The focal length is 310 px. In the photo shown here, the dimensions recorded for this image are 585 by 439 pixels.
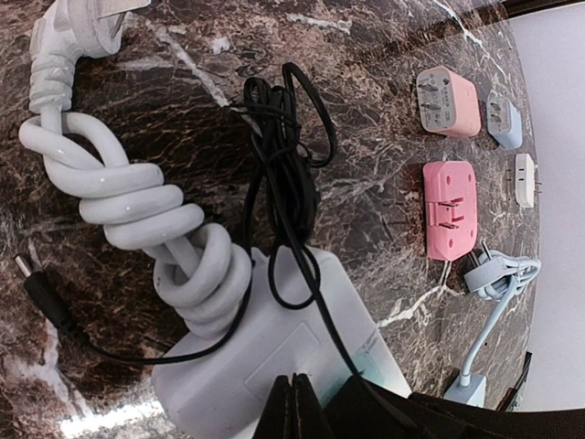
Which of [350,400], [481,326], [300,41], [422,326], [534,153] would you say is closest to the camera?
[350,400]

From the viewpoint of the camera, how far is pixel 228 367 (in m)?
0.08

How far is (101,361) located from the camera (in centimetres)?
8.9

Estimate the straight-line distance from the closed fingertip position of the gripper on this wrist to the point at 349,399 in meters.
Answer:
0.02

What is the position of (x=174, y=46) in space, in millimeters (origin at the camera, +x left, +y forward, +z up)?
(41, 100, 65)

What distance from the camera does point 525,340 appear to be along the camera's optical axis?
0.43m

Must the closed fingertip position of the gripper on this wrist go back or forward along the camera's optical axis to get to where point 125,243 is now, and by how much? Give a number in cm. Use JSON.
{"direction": "back", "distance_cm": 2.1}

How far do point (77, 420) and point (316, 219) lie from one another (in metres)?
0.13

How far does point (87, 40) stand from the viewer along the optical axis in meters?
0.07

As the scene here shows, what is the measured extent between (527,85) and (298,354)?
63.5 centimetres

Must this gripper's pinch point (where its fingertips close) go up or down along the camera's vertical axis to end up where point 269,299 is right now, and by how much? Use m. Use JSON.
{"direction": "up", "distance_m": 0.029}

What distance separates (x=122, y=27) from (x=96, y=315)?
0.334ft

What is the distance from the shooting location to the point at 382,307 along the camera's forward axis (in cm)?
16.8

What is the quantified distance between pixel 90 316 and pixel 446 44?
301mm

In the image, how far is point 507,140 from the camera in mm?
252

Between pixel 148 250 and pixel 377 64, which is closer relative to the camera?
pixel 148 250

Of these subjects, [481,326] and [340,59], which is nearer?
[340,59]

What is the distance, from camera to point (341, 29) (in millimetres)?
146

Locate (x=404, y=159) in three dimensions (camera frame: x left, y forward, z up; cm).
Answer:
(-7.1, 17.5, 3.6)

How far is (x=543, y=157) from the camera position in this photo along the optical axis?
428 mm

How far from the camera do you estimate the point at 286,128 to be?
10.0 centimetres

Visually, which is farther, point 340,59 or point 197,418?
point 340,59

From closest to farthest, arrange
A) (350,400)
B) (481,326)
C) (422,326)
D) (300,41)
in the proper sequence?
(350,400) → (300,41) → (422,326) → (481,326)

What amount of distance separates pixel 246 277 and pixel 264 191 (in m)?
0.05

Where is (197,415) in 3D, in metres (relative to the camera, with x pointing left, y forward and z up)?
(0.026, 0.078, -0.058)

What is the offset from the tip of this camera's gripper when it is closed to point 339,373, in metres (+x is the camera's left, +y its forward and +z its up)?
(-0.018, 0.014, -0.003)

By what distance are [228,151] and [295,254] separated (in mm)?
49
